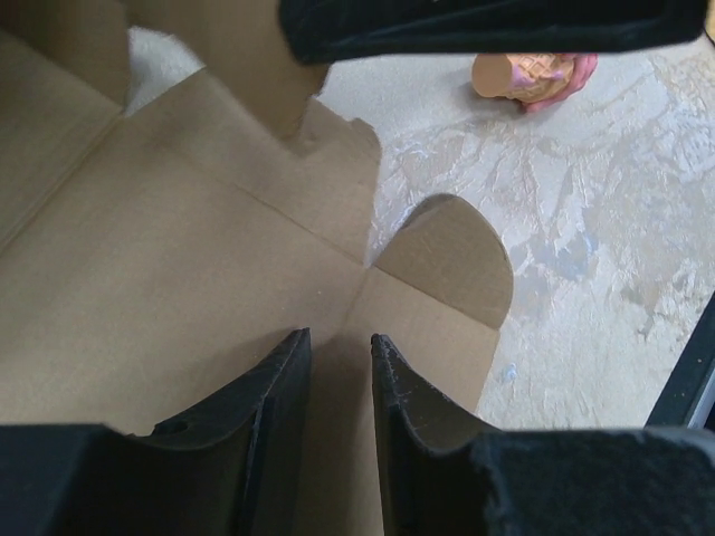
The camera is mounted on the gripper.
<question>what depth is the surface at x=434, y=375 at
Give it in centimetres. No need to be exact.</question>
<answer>17 centimetres</answer>
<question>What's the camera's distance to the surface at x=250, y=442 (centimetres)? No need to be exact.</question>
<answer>7 centimetres</answer>
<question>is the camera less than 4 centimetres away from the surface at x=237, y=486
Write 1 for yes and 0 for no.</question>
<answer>0</answer>
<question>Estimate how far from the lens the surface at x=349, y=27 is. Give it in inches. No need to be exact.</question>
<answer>3 inches</answer>
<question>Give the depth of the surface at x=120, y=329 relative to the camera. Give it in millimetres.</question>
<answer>132 millimetres</answer>
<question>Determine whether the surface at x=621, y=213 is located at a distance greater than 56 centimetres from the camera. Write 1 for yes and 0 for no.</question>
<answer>0</answer>
